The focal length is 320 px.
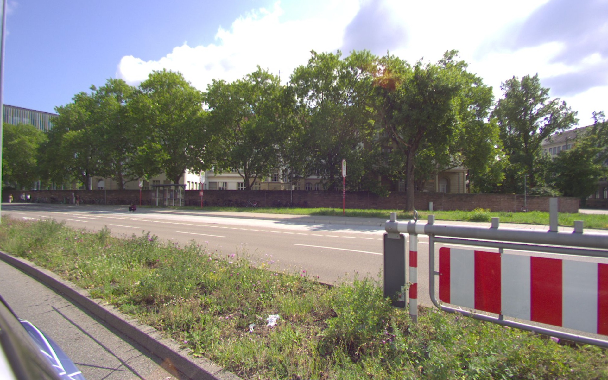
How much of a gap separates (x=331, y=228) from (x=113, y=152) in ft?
116

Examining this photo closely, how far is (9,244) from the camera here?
7.39 metres

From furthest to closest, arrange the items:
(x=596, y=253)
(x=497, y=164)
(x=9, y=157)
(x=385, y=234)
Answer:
1. (x=9, y=157)
2. (x=497, y=164)
3. (x=385, y=234)
4. (x=596, y=253)

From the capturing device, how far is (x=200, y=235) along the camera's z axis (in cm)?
1117

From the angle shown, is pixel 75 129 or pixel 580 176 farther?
pixel 580 176

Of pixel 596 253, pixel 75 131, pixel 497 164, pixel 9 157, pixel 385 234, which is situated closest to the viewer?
pixel 596 253

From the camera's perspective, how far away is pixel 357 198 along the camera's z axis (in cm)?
3940

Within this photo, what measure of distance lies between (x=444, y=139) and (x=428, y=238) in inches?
454

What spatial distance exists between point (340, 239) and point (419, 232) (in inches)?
178

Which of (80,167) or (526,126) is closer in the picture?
(80,167)

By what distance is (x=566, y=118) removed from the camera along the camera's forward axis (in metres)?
48.3

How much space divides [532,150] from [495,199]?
825 inches

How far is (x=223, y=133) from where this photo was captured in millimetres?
36538

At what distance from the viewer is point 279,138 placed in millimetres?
36950

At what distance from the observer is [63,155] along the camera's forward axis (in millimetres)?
40386

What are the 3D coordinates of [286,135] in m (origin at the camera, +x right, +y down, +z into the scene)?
(-1.70, -6.78, 40.84)

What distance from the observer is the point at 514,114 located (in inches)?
1997

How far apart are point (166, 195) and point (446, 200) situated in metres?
37.3

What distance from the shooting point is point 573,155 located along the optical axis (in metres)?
46.6

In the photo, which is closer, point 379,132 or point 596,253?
point 596,253

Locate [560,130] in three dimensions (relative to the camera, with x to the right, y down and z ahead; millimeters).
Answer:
(41008, -8934, 49718)

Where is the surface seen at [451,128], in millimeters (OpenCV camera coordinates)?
(9744, -3748, 20261)

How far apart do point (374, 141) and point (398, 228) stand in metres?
30.2
